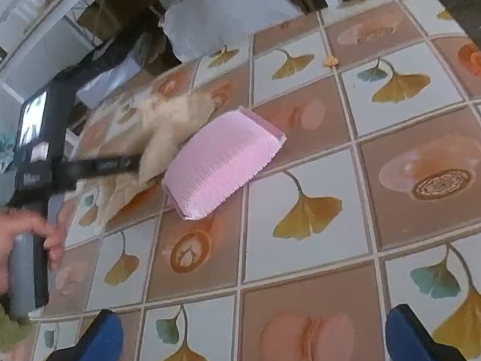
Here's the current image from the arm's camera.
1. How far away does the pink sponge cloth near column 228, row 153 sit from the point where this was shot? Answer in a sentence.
In camera coordinates, the pink sponge cloth near column 228, row 153 has a depth of 29.5 cm.
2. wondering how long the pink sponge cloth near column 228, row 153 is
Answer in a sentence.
In the real world, the longest dimension of the pink sponge cloth near column 228, row 153 is about 10.9 cm.
